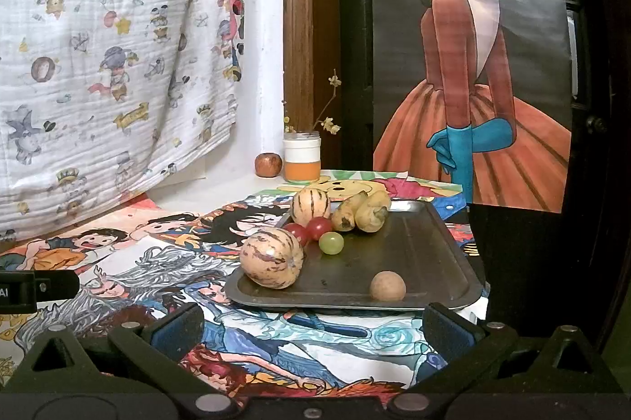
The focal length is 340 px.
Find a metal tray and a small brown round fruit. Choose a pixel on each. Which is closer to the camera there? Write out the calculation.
Metal tray: at (416, 246), depth ≈ 35.6 cm
Small brown round fruit: at (388, 286), depth ≈ 23.6 cm
Compare the depths: 23.6 < 35.6
Answer: small brown round fruit
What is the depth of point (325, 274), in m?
0.309
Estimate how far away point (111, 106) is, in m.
0.404
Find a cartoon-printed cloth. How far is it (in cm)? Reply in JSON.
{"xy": [91, 70], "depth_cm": 35.8}
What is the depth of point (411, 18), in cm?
80.2
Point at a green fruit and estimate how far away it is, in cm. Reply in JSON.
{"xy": [330, 241], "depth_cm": 34.7}
